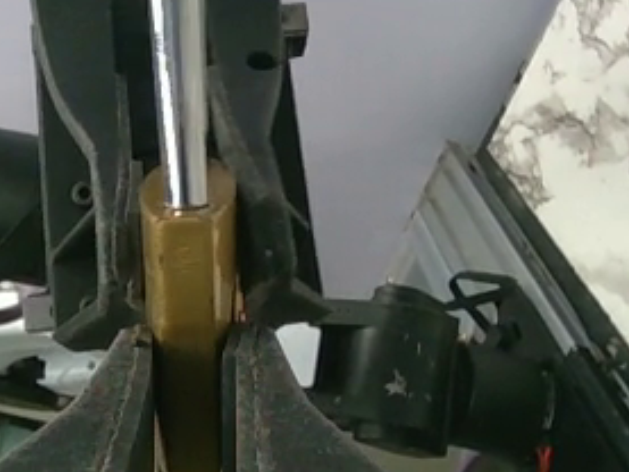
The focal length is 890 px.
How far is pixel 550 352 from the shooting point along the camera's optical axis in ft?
1.836

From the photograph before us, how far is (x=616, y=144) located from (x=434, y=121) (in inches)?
9.04

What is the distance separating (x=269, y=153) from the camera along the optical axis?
0.180 meters

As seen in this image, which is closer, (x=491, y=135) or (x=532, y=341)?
(x=532, y=341)

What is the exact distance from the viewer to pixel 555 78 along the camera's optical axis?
0.650m

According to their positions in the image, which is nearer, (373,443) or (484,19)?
(373,443)

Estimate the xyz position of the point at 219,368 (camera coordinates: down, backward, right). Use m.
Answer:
(0.020, -0.134, -0.015)

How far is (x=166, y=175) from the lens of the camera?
0.132 meters

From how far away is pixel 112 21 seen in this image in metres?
0.226

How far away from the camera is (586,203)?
22.62 inches

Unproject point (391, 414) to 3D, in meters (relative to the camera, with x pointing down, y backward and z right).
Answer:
(0.094, -0.478, 0.040)

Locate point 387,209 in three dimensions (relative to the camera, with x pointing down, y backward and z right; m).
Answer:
(-0.024, -0.808, 0.064)

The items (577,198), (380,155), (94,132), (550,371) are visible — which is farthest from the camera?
(380,155)

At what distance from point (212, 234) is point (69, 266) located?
101mm

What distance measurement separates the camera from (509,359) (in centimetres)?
53.9

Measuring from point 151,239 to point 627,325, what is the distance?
1.407ft

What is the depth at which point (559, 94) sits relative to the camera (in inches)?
25.09

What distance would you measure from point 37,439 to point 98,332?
0.313 feet

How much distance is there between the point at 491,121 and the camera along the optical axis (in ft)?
2.565

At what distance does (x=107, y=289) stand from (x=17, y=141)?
17.7cm

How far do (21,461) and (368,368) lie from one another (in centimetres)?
40.4

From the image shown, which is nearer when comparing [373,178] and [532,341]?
[532,341]

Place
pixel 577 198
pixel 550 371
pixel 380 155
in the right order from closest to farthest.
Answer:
pixel 550 371 → pixel 577 198 → pixel 380 155
